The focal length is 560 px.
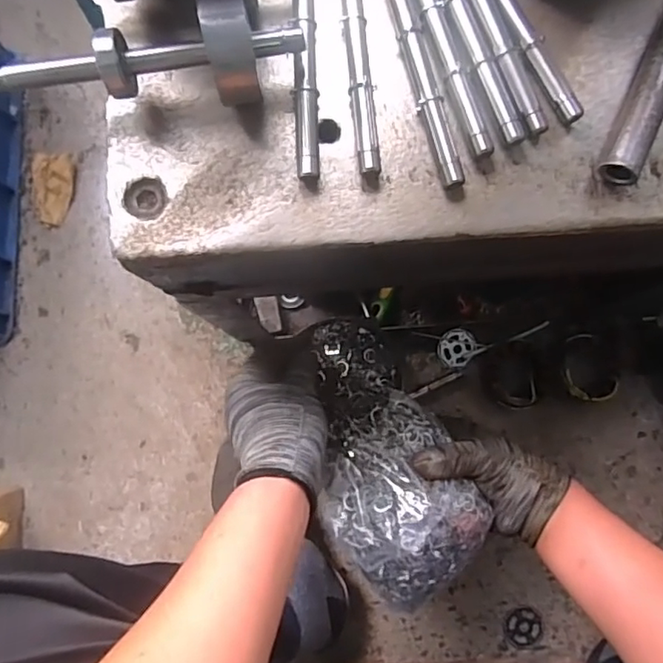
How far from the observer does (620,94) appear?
0.986 ft

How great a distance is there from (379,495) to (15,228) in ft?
1.91

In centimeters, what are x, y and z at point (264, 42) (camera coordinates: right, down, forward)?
(-3.2, -14.2, 27.7)

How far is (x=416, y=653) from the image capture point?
0.69 metres

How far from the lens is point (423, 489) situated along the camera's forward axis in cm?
45.5

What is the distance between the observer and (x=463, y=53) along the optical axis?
0.30m

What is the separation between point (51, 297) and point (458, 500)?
567 mm

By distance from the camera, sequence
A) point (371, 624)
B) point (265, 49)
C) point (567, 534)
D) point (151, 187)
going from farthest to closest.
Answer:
point (371, 624) → point (567, 534) → point (151, 187) → point (265, 49)

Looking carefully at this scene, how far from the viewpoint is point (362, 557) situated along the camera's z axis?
444mm

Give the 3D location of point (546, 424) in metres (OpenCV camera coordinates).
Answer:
(0.277, 0.119, 0.708)

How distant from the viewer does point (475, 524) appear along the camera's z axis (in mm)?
458

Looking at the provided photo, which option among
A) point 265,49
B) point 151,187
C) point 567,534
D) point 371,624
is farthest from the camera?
point 371,624

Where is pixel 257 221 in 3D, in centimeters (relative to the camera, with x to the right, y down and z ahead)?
(-3.8, -5.8, 30.1)

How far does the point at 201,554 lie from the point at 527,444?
18.98 inches

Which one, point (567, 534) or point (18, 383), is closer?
point (567, 534)

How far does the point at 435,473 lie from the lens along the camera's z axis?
45.1 cm

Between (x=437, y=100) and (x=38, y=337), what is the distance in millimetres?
625

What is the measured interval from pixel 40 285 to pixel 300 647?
52.6cm

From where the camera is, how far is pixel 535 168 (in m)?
0.30

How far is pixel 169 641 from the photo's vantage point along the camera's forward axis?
12.66 inches

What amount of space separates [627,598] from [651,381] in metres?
0.41

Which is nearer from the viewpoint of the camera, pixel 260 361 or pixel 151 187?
pixel 151 187
